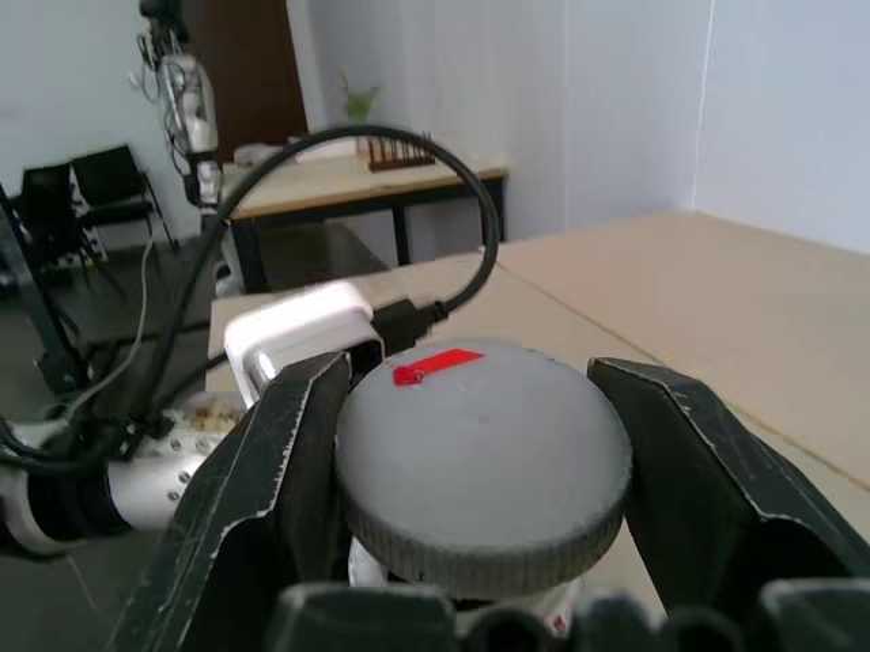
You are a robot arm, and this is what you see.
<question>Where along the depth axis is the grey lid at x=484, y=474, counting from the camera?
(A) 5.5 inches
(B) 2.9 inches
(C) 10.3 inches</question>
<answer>B</answer>
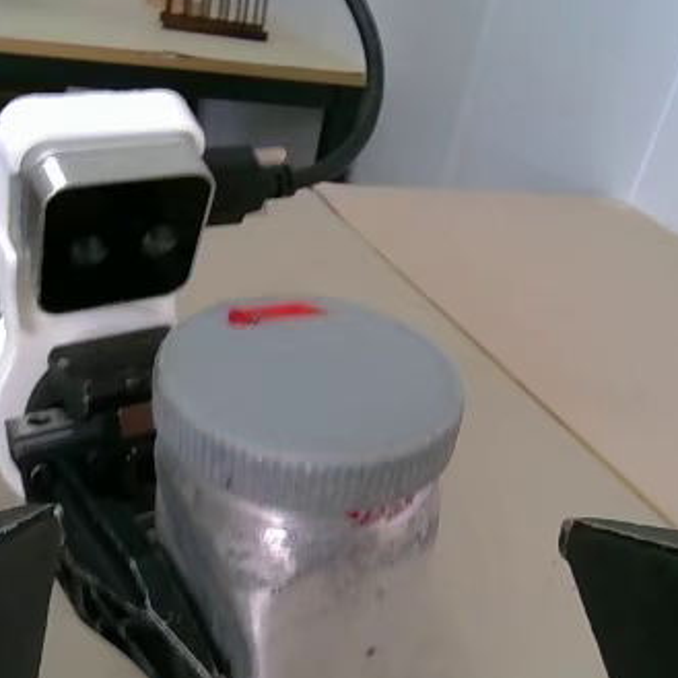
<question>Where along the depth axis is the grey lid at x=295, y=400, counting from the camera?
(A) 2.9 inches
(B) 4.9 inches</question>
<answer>B</answer>
